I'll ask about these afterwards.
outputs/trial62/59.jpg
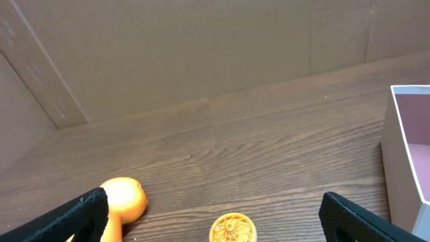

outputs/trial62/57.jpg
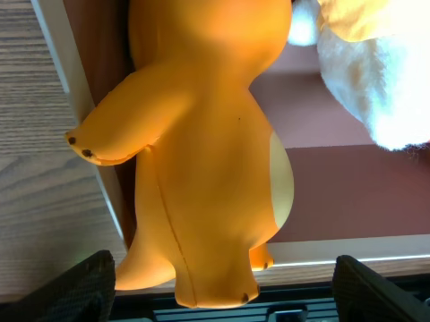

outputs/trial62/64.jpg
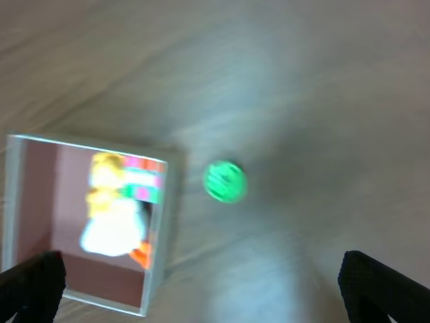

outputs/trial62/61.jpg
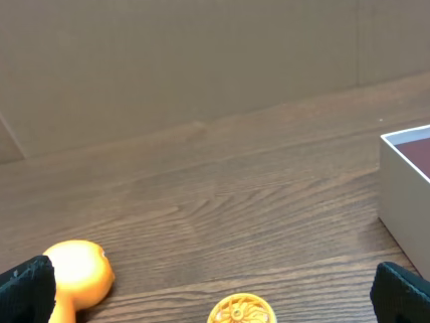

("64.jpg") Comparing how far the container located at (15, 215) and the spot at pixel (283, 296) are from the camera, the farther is the spot at pixel (283, 296).
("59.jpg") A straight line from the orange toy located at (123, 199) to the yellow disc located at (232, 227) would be 143mm long.
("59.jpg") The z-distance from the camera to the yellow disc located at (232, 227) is 236mm.
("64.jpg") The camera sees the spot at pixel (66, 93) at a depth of 413mm.
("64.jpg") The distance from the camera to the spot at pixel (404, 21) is 354mm.
